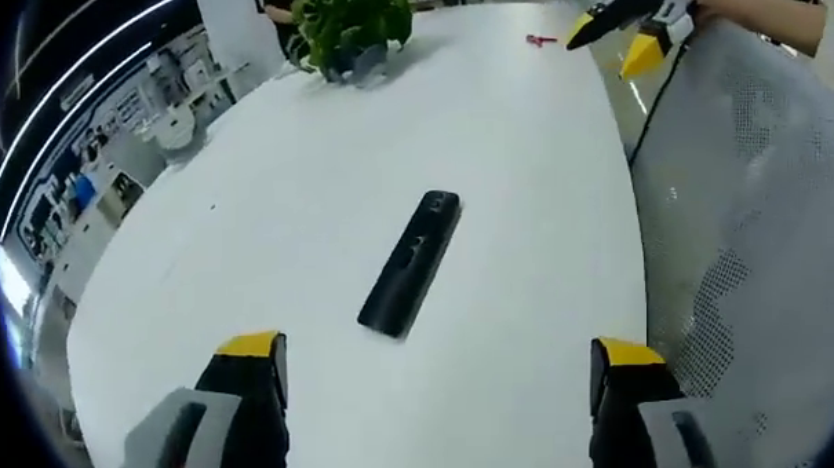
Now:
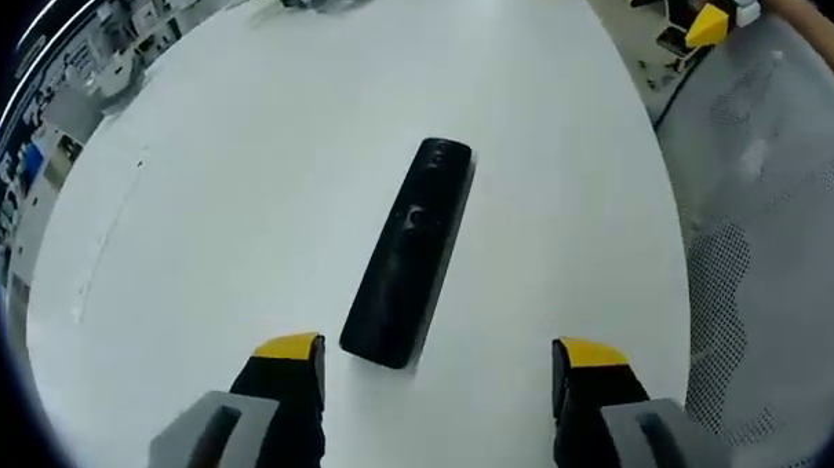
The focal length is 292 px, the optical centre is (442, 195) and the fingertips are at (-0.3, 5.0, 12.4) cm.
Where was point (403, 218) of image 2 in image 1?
[407, 243]
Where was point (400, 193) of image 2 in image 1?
[407, 228]
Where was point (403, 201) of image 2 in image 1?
[408, 233]
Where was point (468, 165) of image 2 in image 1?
[455, 209]
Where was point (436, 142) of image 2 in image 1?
[434, 193]
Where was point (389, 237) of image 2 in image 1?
[397, 256]
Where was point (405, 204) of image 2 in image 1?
[410, 235]
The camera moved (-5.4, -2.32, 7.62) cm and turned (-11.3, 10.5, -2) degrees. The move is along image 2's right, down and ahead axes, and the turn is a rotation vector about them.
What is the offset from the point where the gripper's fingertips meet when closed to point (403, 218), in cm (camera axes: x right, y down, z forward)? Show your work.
In image 1: (407, 243)
Lens distortion: small
Corrected for the turn = (407, 243) rotated by (11.3, -10.5, 2) degrees = (351, 183)
Disparity in x = 351 − 403 = -52 px
Pixels from centre = 351 − 442 = -91 px
Depth = (focal length × move right − pixels from centre × move ahead) / disparity = (292 × (-5.4) − (-91) × 7.62) / (-52) = (-1576.8 − (-693.42)) / (-52) = -883.38 / (-52) = 17.0 cm
Right of the camera = (x − centre x) × depth / focal length = (403 − 442) × 17.0 / 292 = -2.3 cm
Down from the camera = (y − centre y) × depth / focal length = (218 − 195) × 17.0 / 292 = 1.3 cm
Offset = (right, down, depth) − fingertips = (-2.3, 1.3, 17.0) − (-0.3, 5.0, 12.4) = (-2.0, -3.7, 4.6) cm
Between the fingers? no
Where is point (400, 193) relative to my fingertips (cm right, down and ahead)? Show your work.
In image 1: (407, 228)
Lens distortion: small
Corrected for the turn = (407, 228) rotated by (11.3, -10.5, 2) degrees = (351, 168)
Disparity in x = 351 − 400 = -49 px
Pixels from centre = 351 − 442 = -91 px
Depth = (focal length × move right − pixels from centre × move ahead) / disparity = (292 × (-5.4) − (-91) × 7.62) / (-49) = (-1576.8 − (-693.42)) / (-49) = -883.38 / (-49) = 18.0 cm
Right of the camera = (x − centre x) × depth / focal length = (400 − 442) × 18.0 / 292 = -2.6 cm
Down from the camera = (y − centre y) × depth / focal length = (193 − 195) × 18.0 / 292 = -0.1 cm
Offset = (right, down, depth) − fingertips = (-2.6, -0.1, 18.0) − (-0.3, 5.0, 12.4) = (-2.3, -5.1, 5.6) cm
Between the fingers? no
